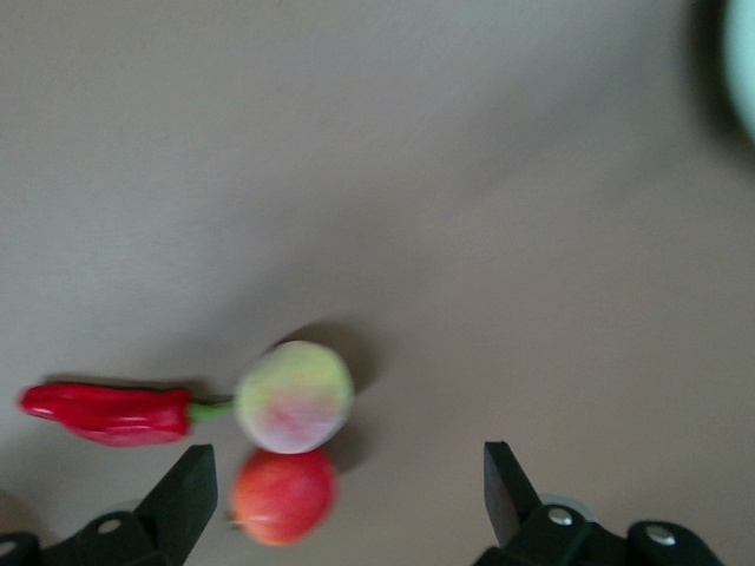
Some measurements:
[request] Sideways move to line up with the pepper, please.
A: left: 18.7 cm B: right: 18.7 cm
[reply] A
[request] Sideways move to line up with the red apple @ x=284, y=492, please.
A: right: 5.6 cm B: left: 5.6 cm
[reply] B
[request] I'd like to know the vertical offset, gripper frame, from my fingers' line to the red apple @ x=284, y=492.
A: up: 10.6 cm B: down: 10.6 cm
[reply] B
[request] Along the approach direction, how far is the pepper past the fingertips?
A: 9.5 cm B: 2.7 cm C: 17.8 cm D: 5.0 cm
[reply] C
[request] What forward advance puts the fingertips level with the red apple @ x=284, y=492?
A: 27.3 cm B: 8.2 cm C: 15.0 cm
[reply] C
